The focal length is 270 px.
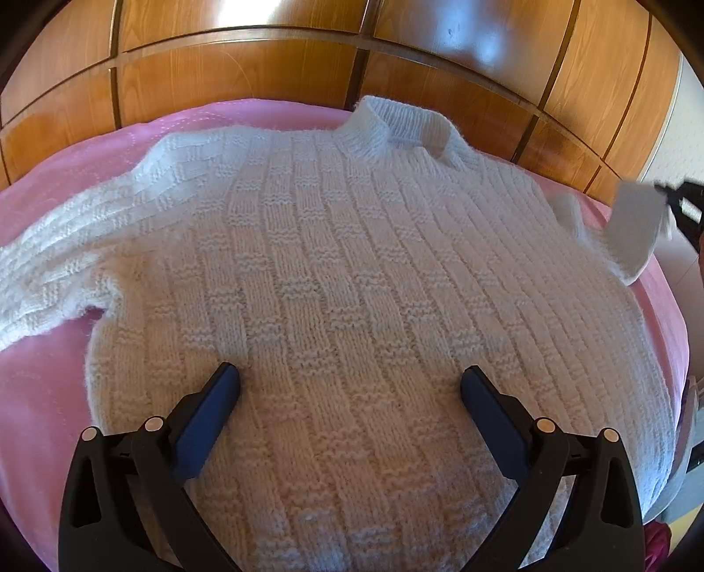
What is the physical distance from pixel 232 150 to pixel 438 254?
176 mm

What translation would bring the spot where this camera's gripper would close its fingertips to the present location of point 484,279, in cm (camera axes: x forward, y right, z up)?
(2.8, 8.3, 4.4)

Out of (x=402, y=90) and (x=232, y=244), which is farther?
(x=402, y=90)

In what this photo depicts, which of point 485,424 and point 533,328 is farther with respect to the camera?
point 533,328

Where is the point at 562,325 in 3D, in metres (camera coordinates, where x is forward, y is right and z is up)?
(0.150, 0.147, -0.022)

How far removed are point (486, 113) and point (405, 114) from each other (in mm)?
290

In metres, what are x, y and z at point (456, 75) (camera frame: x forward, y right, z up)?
(0.325, 0.172, 0.368)

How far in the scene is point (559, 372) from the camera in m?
0.125

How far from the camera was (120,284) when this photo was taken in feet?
0.353

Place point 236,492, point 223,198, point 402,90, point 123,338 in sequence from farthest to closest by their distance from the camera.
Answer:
1. point 402,90
2. point 223,198
3. point 123,338
4. point 236,492

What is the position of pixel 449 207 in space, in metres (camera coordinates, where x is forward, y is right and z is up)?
(0.198, 0.075, 0.068)

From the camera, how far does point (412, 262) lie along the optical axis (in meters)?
0.153

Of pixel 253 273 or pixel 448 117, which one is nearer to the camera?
pixel 253 273

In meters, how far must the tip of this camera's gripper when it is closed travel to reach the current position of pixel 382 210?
0.102

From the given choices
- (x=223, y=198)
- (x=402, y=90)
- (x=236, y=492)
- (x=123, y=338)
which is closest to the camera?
(x=236, y=492)

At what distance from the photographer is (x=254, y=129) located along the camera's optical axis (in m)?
0.202

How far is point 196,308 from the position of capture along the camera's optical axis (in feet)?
0.368

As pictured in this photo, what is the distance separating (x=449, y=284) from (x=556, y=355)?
0.087 metres

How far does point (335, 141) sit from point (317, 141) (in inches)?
0.67

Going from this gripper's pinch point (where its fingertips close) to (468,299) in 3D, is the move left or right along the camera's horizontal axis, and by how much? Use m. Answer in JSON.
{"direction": "right", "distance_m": 0.065}

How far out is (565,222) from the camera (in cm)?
25.2

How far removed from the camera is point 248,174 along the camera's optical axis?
0.173 meters

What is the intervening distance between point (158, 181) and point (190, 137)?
0.051m

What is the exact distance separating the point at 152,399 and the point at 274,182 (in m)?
0.152

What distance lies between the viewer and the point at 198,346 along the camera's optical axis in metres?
0.103

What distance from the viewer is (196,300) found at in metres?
0.114

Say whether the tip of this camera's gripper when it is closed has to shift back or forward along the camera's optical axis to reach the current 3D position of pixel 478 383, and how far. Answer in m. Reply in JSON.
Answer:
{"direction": "back", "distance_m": 0.033}
